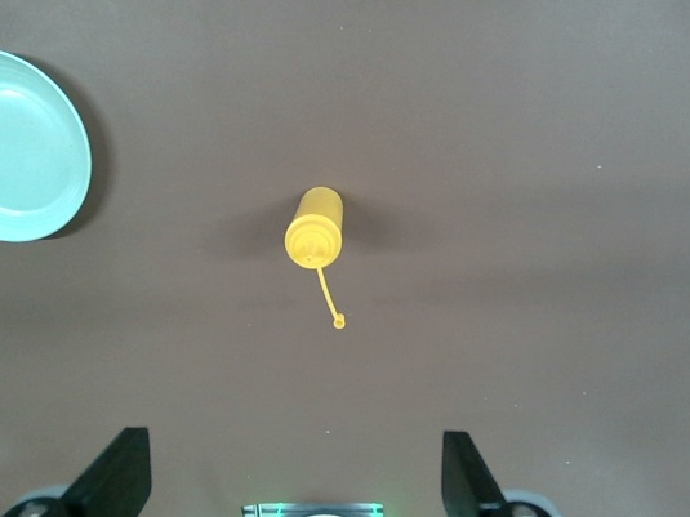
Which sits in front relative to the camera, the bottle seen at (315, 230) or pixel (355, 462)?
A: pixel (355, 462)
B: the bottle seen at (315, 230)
B
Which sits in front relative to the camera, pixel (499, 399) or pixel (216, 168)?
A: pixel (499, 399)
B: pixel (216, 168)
B
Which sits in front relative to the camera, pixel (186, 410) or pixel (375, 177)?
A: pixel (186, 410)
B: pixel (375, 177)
B
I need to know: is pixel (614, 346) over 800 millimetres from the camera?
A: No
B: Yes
A
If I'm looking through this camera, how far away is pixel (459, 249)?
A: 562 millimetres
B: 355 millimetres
A
